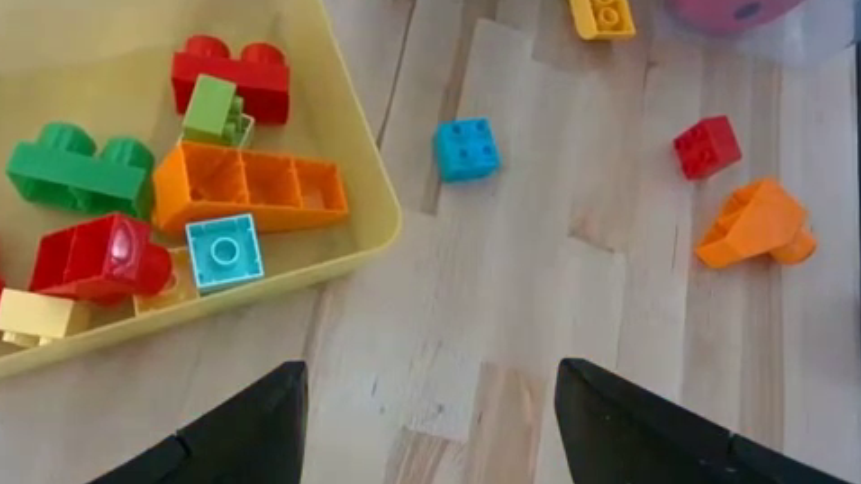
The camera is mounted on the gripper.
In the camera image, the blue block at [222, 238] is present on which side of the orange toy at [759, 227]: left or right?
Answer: left
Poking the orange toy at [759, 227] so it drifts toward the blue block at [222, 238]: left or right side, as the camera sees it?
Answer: right
